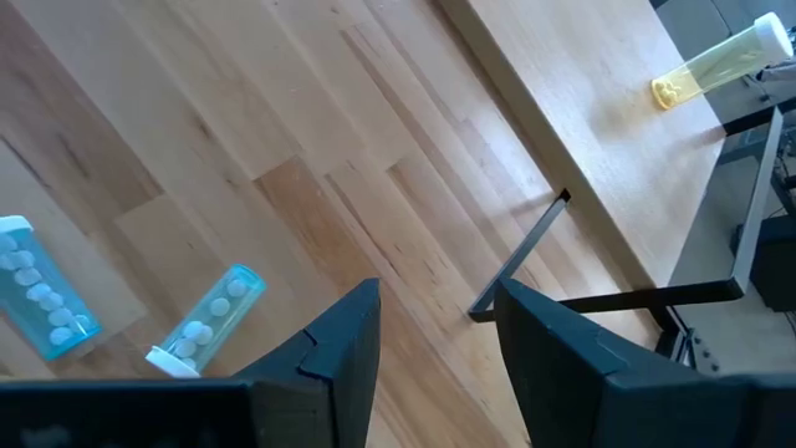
Looking from the camera, where would a wedge on the yellow bottle located at (759, 47) stop it from drifting sideways into the light blue bottle located at (180, 356), left or right?
Answer:
Left.
Which half of a non-mirrored copy of this photo contains the yellow bottle located at (759, 47), right or left?
Answer:
Right.
